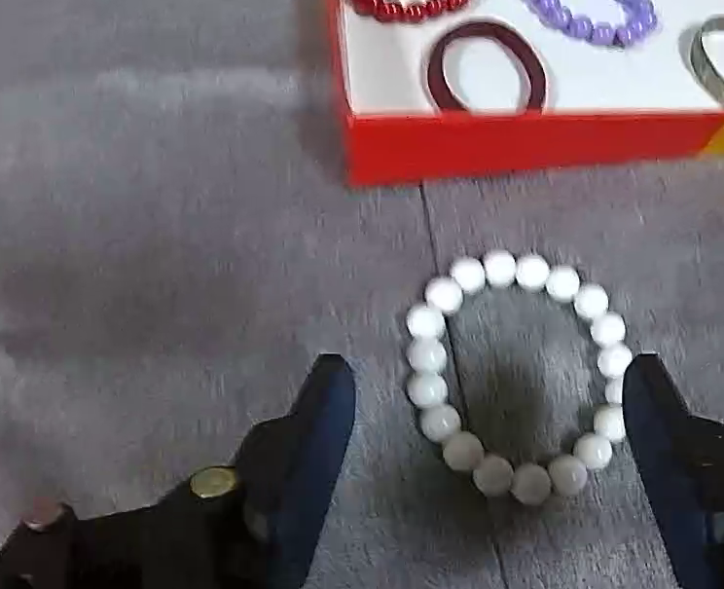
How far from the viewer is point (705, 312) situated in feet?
0.521

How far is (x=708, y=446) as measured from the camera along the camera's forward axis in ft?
0.260

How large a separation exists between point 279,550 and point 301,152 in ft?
0.469

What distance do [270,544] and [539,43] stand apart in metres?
0.205

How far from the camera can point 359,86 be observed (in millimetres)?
200

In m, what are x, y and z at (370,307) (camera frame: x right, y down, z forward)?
(0.002, 0.004, 0.166)

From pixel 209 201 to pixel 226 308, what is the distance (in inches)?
1.52

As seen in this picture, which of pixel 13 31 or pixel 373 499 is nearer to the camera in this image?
pixel 373 499

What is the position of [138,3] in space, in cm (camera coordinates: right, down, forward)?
(-10.9, -12.6, 23.8)

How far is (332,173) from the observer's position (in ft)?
0.623

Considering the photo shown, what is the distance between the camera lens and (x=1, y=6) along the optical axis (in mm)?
244

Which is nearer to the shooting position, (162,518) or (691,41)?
(162,518)

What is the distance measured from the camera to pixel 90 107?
207 mm

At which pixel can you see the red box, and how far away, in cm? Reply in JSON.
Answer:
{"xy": [632, 136], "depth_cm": 17.2}

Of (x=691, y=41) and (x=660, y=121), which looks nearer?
(x=660, y=121)

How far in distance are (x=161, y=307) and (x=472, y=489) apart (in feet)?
0.323

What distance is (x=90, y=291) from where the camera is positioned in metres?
0.169

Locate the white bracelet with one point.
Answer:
(520,385)

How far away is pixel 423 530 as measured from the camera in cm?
13.8
